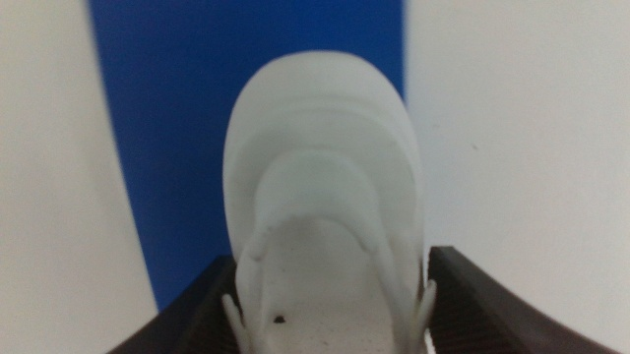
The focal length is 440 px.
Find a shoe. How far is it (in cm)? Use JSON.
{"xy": [320, 177], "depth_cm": 11.6}
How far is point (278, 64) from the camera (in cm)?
15.9
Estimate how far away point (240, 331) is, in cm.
10.9
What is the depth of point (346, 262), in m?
0.11
